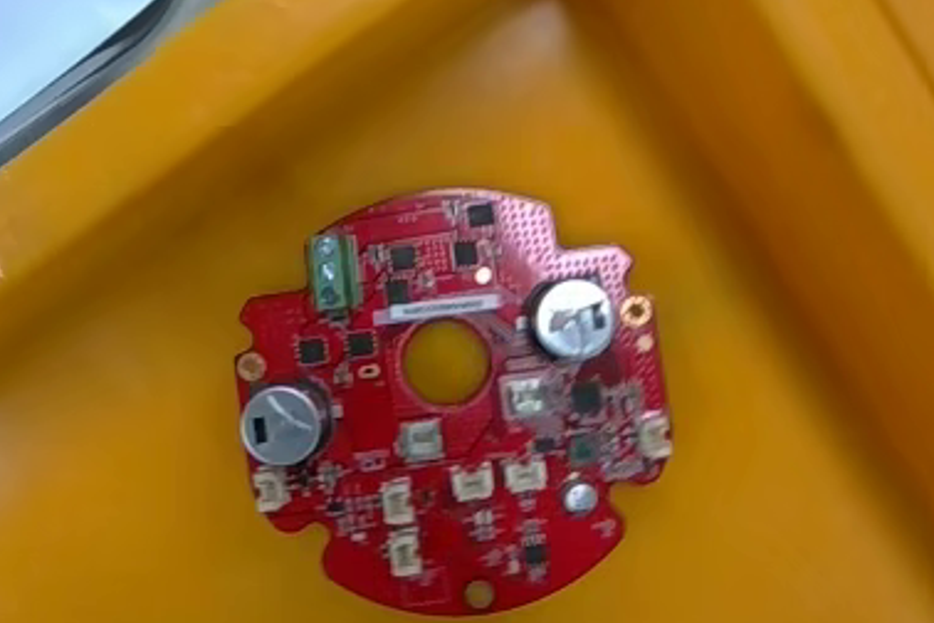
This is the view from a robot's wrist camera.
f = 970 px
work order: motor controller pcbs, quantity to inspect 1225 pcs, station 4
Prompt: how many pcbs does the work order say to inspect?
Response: the work order says to inspect 1225 pcs.

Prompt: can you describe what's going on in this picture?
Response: a red circuit board with a round hole in the middle is lying in a yellow-orange tray or bin. it's covered with small parts, including silver cylinders, white connectors, black chips and a green terminal block. a bit of something pale blue and grey shows in the top left corner.

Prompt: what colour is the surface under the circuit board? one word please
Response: orange

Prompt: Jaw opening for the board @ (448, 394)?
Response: My estimate is 9.0cm.

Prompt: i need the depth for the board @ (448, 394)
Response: Estimated at 21.3cm.

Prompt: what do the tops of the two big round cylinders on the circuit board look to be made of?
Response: shiny silver metal

